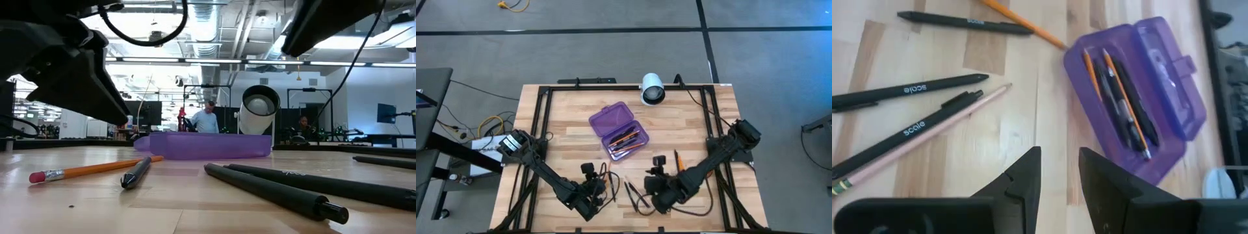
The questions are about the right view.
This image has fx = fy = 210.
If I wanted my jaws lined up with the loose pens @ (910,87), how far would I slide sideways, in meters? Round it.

Left 0.13 meters.

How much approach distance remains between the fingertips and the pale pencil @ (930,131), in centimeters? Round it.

8 centimeters.

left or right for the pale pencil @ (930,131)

Left.

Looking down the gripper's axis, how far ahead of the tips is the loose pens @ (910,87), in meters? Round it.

0.09 meters.

